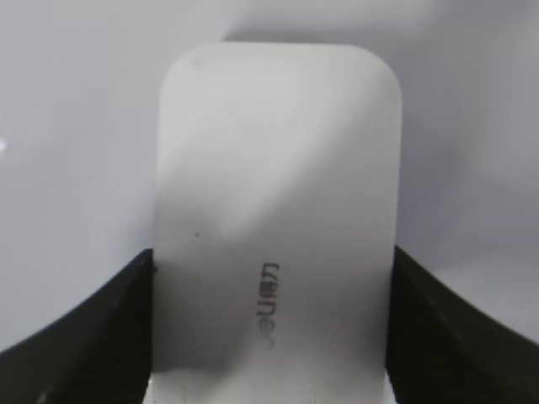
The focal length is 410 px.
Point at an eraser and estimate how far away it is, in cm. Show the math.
Location: (274, 194)
Endpoints: (155, 221), (394, 229)
Size in pixels = sqrt((394 - 155)^2 + (229 - 221)^2) = 239 px
Physical size ≈ 6.2 cm
Distance from the camera = focal length * physical size / size in pixels = 410 * 6.2 / 239 = 10.6 cm
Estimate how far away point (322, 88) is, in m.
0.105
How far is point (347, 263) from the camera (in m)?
0.106
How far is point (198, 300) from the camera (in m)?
0.108
